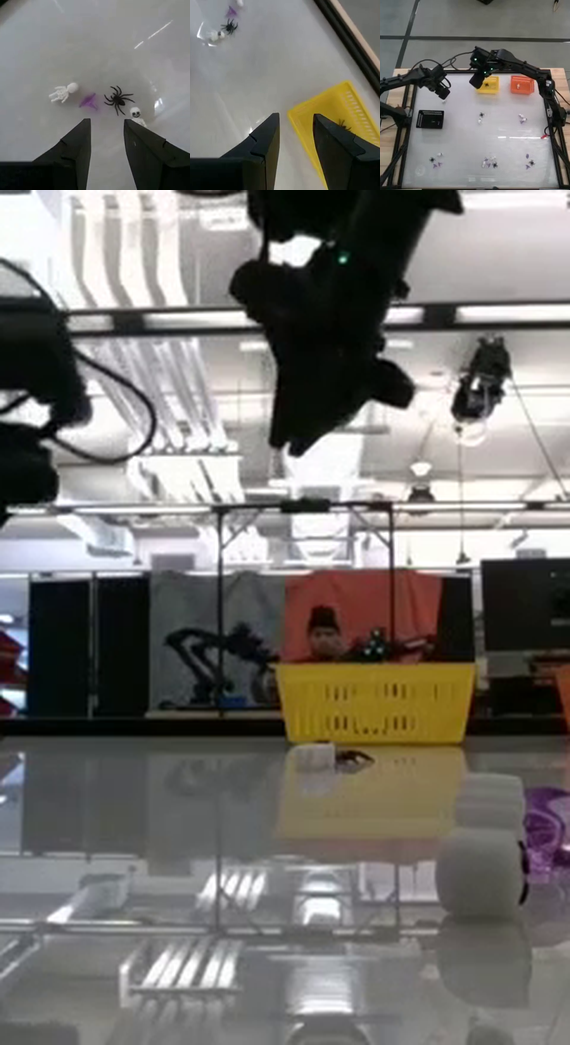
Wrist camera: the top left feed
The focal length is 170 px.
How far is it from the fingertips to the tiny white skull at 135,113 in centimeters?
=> 8.8 centimetres
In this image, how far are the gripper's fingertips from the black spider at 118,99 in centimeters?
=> 9.4 centimetres
